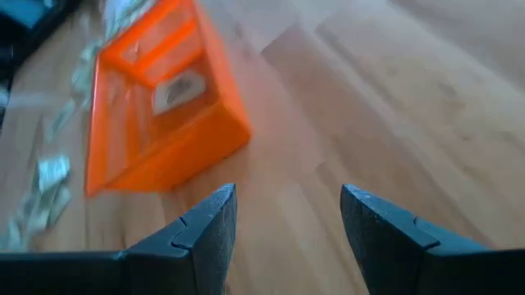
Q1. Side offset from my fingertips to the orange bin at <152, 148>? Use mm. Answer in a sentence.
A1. Taken left-right from the claw, the orange bin at <152, 148> is located 77 millimeters to the left.

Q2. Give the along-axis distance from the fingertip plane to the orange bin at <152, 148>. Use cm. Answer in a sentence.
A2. In the gripper's forward direction, the gap from the tips to the orange bin at <152, 148> measures 4.9 centimeters.

